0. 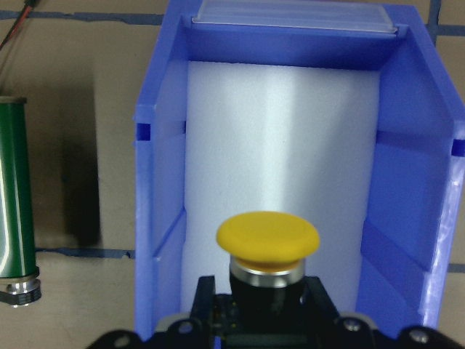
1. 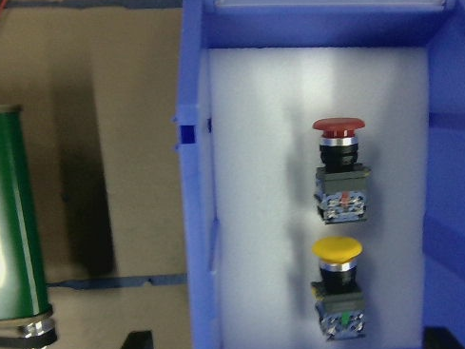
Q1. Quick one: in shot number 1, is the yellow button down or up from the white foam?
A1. down

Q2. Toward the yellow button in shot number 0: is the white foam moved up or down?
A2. down

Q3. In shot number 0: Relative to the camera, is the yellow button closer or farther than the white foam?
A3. closer

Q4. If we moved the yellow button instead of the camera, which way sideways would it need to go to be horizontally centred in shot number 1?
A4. left

